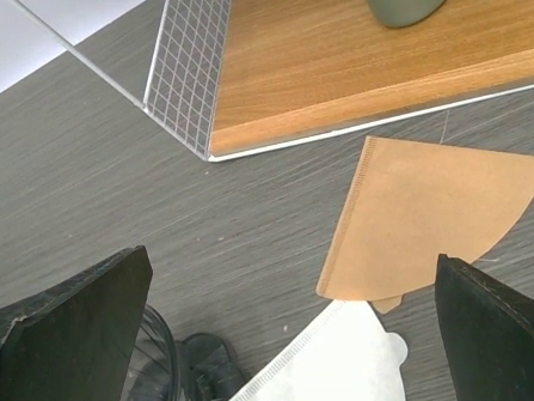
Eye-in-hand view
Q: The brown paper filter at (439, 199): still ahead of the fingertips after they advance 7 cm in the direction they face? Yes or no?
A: yes
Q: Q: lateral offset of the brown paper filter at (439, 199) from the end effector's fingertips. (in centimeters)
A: 8.8 to the right
